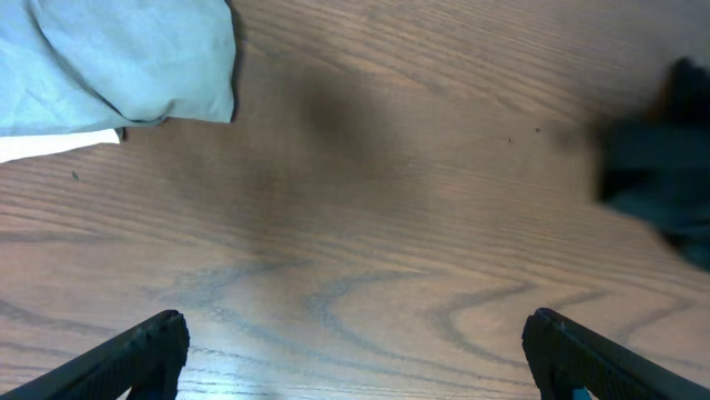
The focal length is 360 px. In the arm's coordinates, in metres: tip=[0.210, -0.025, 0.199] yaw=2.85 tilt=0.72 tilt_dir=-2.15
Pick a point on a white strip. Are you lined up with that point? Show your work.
White strip: pixel (56, 146)
Where the gripper would land if lowered straight down: (295, 297)
Error right in the picture: about -0.185 m
Error up in the picture: about 0.112 m
Picture right, in the arm's axes = (cos(yaw), sin(yaw)) = (cos(2.85), sin(2.85)) = (-0.958, 0.287)
Picture up, in the arm's axes = (-sin(yaw), cos(yaw)) = (-0.287, -0.958)
Move = error right * picture right + error up * picture up = -0.185 * (-0.958, 0.287) + 0.112 * (-0.287, -0.958) = (0.145, -0.160) m
New position = tip + move = (0.210, -0.025) + (0.145, -0.160) = (0.355, -0.185) m
Length of the move = sqrt(0.145^2 + (-0.160)^2) = 0.216 m
Lined up (within 0.02 m)? 0.216 >= 0.02, so no
